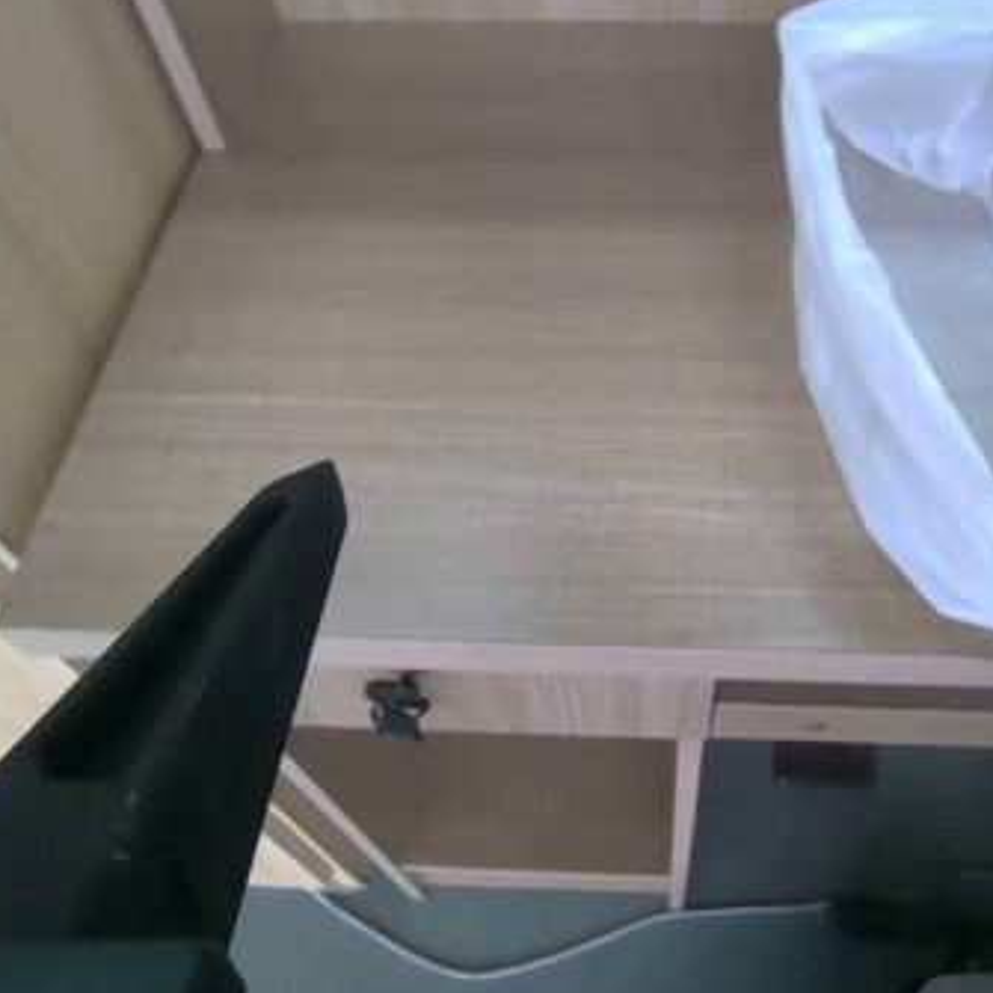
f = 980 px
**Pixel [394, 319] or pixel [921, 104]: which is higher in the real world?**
pixel [921, 104]

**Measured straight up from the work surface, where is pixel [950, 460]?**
9.1 cm

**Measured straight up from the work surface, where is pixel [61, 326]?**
2.1 cm

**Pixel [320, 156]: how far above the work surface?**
0.0 cm

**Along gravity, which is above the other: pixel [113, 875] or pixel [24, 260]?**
pixel [113, 875]

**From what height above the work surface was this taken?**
36.3 cm

